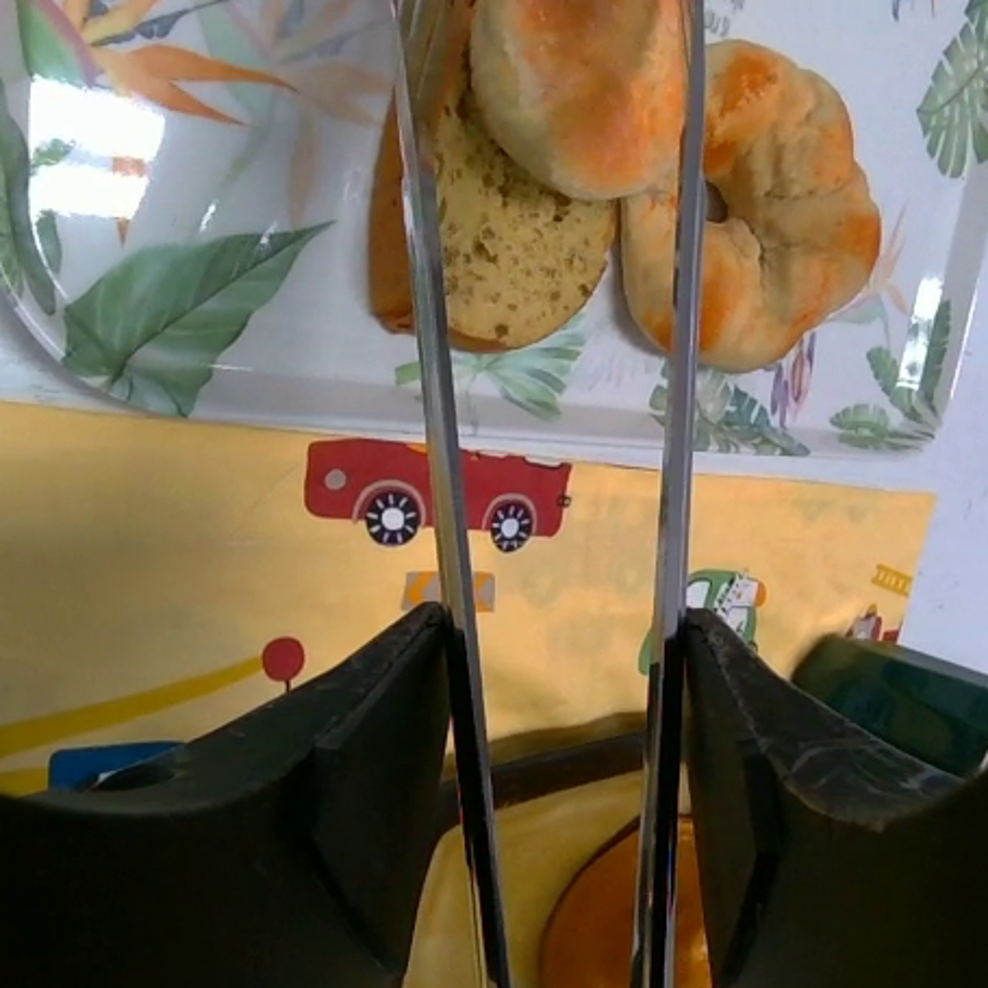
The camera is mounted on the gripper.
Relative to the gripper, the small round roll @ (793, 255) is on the right.
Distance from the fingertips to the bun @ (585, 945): ten inches.
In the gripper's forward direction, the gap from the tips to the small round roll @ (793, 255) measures seven inches.
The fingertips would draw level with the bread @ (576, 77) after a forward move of five inches.
